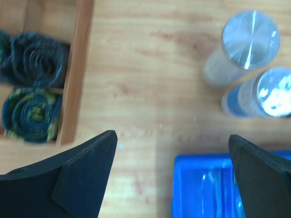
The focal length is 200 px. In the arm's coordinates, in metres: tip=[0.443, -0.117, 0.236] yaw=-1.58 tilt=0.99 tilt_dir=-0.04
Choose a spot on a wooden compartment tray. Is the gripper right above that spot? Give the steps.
Wooden compartment tray: pixel (74, 90)
Where the gripper would land: (167, 133)
Error right in the image ≈ -0.164 m
Error up in the image ≈ 0.071 m
Image right, in the arm's axes = (cos(yaw), sin(yaw)) = (cos(-1.58), sin(-1.58)) = (-0.009, -1.000)
Image up, in the arm's axes = (-sin(yaw), cos(yaw)) = (1.000, -0.009)
Move = error right · image right + error up · image up = -0.164 · (-0.009, -1.000) + 0.071 · (1.000, -0.009) = (0.072, 0.163) m
Target = tip + move = (0.443, -0.117) + (0.072, 0.163) = (0.515, 0.046) m
Length of the move = √(0.072² + 0.163²) = 0.178 m
Lined up (within 0.02 m)? 0.178 ≥ 0.02, so no
